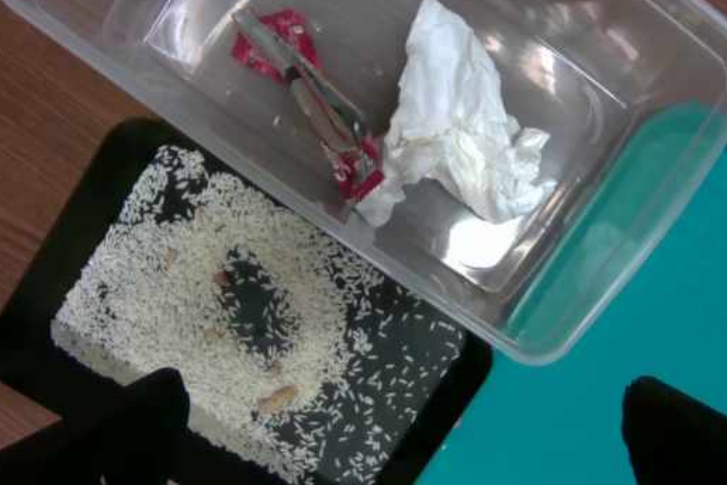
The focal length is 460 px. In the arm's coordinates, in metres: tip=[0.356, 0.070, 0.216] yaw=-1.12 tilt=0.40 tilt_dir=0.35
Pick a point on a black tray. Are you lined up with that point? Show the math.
Black tray: at (33, 366)
Spot straight below the gripper: (393, 264)
Error right in the image: about -0.234 m
Error up in the image: about -0.065 m
Image right, in the arm's axes = (cos(yaw), sin(yaw)) = (cos(-1.12), sin(-1.12)) = (0.436, -0.900)
Image up, in the arm's axes = (-sin(yaw), cos(yaw)) = (0.900, 0.436)
Move = error right * image right + error up * image up = -0.234 * (0.436, -0.900) + (-0.065) * (0.900, 0.436) = (-0.161, 0.182) m
Target = tip + move = (0.356, 0.070) + (-0.161, 0.182) = (0.195, 0.252) m
Length of the move = sqrt((-0.161)^2 + 0.182^2) = 0.243 m
Lined up (within 0.02 m)? 0.243 >= 0.02, so no
